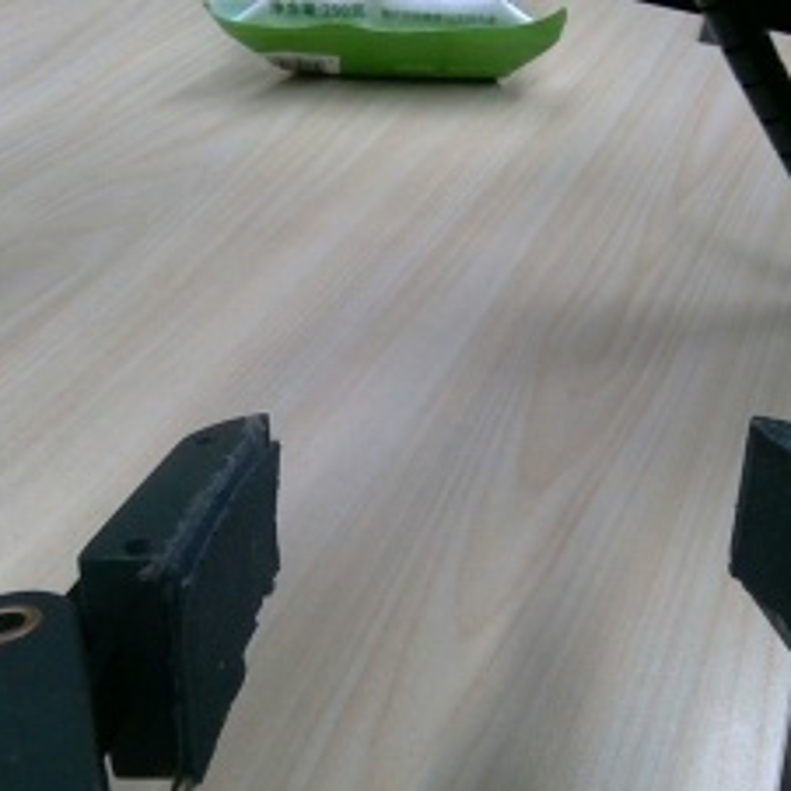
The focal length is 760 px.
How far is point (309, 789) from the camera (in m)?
0.143
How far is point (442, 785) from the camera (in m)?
0.145
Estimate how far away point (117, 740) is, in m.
0.072
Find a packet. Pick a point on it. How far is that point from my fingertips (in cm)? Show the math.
Where the fingertips would meet: at (506, 470), depth ~ 11.4 cm
Packet: at (393, 40), depth ~ 31.5 cm
Forward = object depth - fingertip depth = 31.5 - 11.4 = 20.1 cm
Right of the fingertips ~ -2.9 cm
Down from the fingertips ~ -16.6 cm
Straight-line distance = sqrt(forward**2 + right**2 + down**2) = sqrt(20.1**2 + (-2.9)**2 + (-16.6)**2) = 26.2 cm
